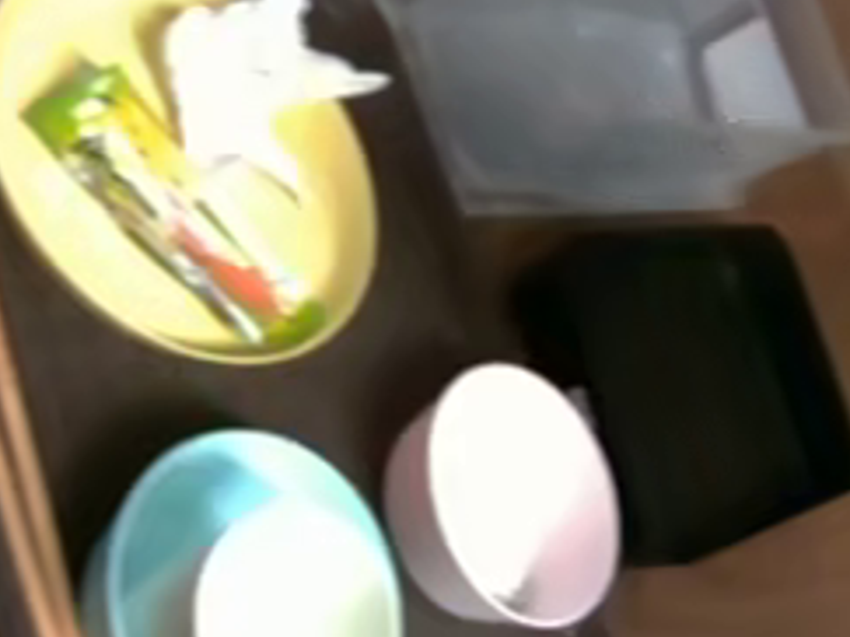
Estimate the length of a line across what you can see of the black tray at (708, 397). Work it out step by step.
Real span ≈ 20.8 cm
Edge pixels: (624, 228), (761, 531)
Span in the image = √((761 - 624)² + (531 - 228)²) = 333 px
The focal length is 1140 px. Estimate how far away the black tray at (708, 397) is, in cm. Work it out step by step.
Depth = focal length · real span / span in the image = 1140 · 20.8 / 333 = 71.2 cm
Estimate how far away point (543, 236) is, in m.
0.647
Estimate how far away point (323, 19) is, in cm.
56.6
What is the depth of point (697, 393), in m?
0.705
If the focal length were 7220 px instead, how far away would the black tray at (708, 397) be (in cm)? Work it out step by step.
Depth = focal length · real span / span in the image = 7220 · 20.8 / 333 = 451.0 cm
